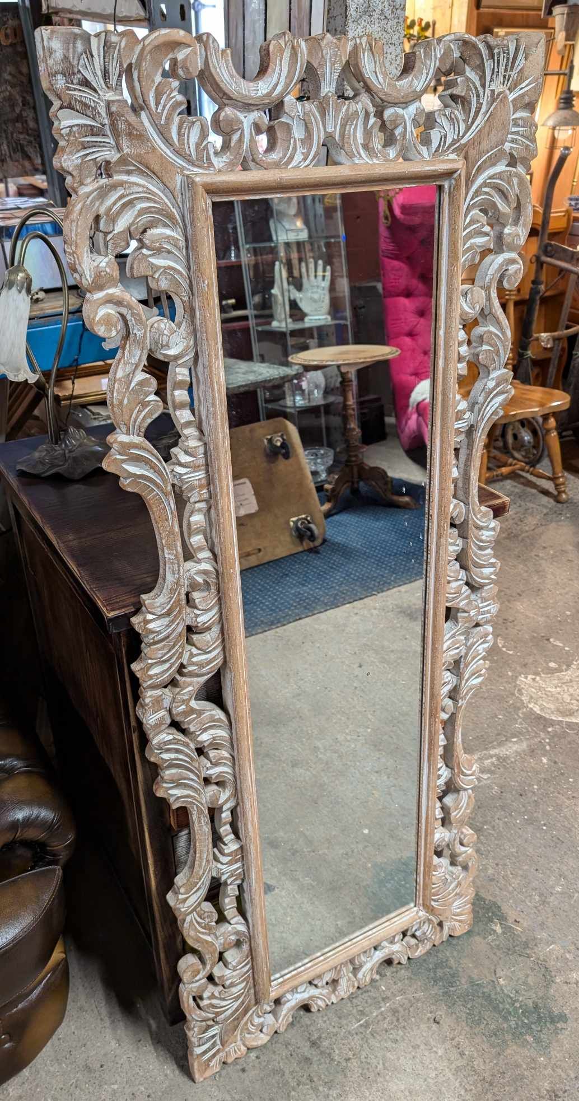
the mirror glass depth estimate (cm): 184
the point at (225, 694) z distance from camera (cm): 172
the point at (435, 337) range from camera (cm): 167
depth reading for the point at (332, 318) (cm): 166
